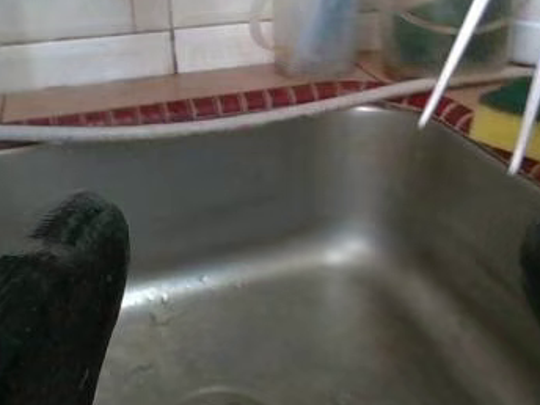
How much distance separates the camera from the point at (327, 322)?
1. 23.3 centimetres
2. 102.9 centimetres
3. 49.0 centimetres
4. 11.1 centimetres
3
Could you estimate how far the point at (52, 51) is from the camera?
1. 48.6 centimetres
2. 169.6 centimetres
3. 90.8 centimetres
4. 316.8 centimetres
1
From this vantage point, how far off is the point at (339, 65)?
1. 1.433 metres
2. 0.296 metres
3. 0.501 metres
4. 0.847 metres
3
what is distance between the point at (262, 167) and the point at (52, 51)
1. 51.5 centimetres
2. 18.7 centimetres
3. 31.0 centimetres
2
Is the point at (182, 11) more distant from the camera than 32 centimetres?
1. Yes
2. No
1
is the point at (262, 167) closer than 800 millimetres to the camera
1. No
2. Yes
2
